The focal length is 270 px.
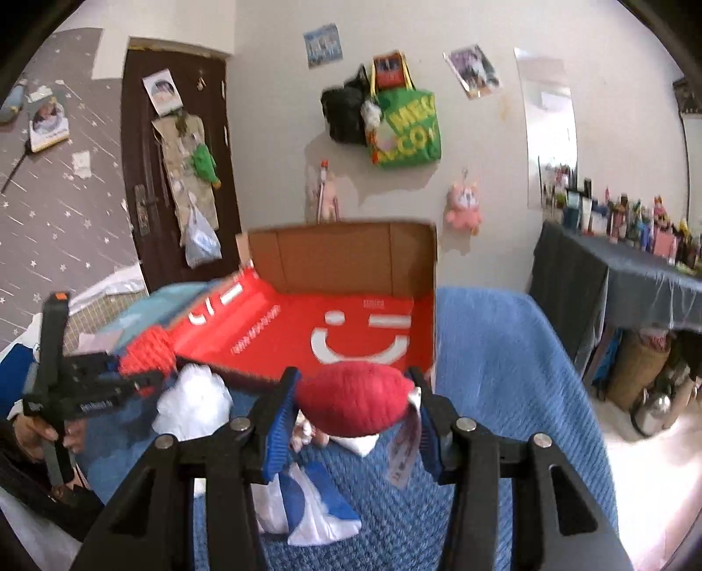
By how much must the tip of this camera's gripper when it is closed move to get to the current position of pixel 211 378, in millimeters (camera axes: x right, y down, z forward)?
(-140, 37, 106)

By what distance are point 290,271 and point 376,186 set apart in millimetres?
993

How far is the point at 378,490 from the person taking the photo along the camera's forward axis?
0.179 m

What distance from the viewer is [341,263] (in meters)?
0.473

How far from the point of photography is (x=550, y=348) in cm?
29.2

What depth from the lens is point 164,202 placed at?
1098mm

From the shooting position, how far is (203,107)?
113.5cm

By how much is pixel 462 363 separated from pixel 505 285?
47.79 inches

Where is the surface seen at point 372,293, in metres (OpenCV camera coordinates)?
(0.038, -0.020, 0.482)

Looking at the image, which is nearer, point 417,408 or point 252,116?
point 417,408

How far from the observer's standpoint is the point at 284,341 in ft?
1.249

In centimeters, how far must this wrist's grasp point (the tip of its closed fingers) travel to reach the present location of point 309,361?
21.6

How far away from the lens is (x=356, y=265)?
1.531 feet

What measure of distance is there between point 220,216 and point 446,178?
1.342 metres

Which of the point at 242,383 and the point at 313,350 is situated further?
the point at 313,350

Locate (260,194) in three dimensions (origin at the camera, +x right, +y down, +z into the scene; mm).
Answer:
(-573, -702, 1539)

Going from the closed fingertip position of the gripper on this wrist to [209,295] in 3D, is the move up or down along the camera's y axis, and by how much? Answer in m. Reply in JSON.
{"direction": "up", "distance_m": 0.052}

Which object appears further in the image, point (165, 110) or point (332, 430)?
point (165, 110)

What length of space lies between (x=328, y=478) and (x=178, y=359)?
0.262 metres

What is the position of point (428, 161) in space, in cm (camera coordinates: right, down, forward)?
(35.3, -65.4, 107.1)

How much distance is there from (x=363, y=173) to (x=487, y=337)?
3.935 feet

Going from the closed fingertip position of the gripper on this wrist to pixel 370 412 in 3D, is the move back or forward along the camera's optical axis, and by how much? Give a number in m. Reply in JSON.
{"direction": "back", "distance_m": 0.043}

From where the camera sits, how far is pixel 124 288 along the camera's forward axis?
88.7 centimetres

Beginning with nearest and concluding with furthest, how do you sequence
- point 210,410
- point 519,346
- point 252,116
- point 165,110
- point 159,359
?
point 210,410 → point 159,359 → point 519,346 → point 165,110 → point 252,116

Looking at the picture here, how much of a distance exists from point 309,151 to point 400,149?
0.555 m

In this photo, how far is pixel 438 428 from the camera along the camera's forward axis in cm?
7.3

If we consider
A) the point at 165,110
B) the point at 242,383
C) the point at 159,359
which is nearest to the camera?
the point at 159,359
